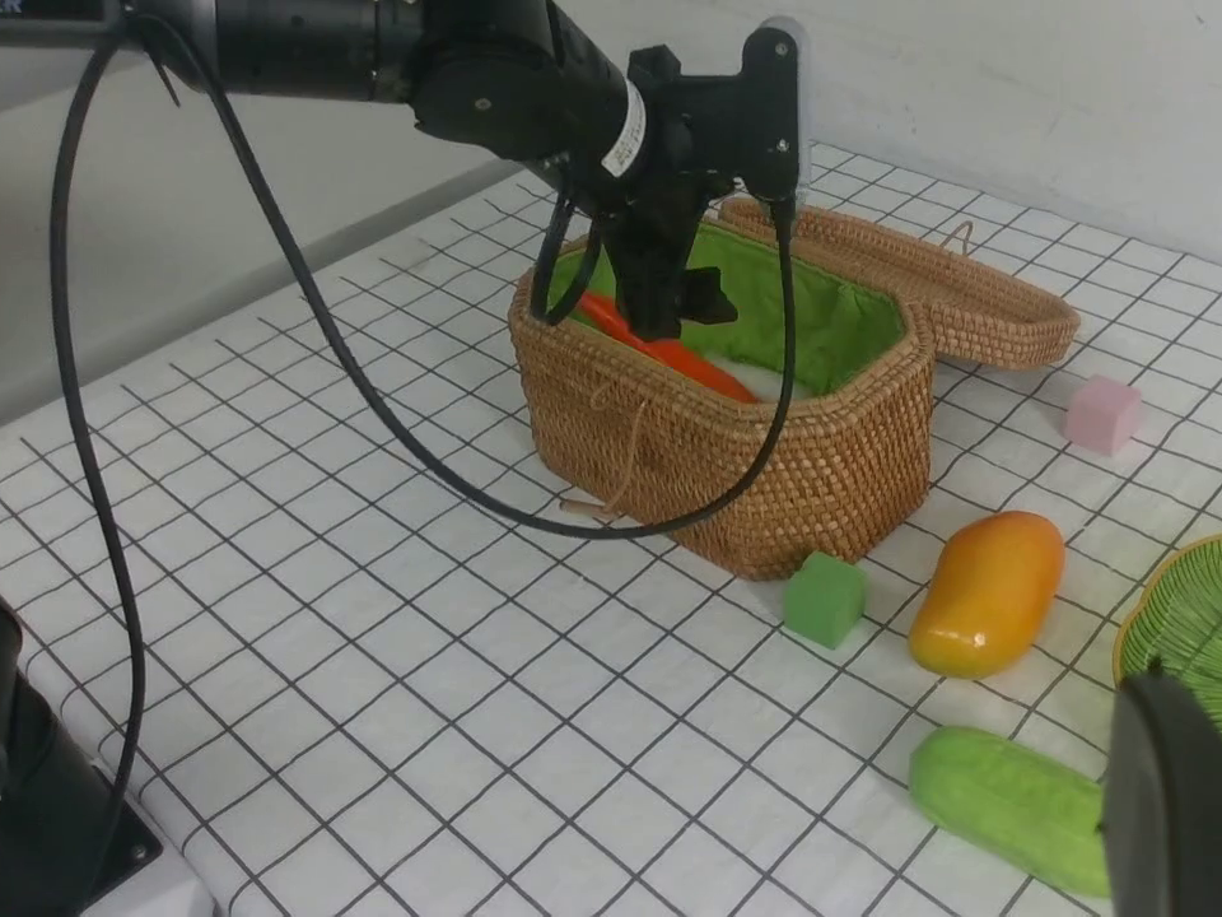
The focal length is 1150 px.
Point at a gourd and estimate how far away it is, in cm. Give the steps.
Position in the image: (1013, 803)
Edge pixels: (995, 853), (1045, 757)
Size in the image = sqrt((1045 - 995)^2 + (853 - 757)^2) = 108 px
Real size: about 5.0 cm
Distance from the camera = focal length * real size / size in the image = 1150 * 5.0 / 108 = 53.2 cm
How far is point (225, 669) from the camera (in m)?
0.678
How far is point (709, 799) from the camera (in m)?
0.586
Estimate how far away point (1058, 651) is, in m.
0.646
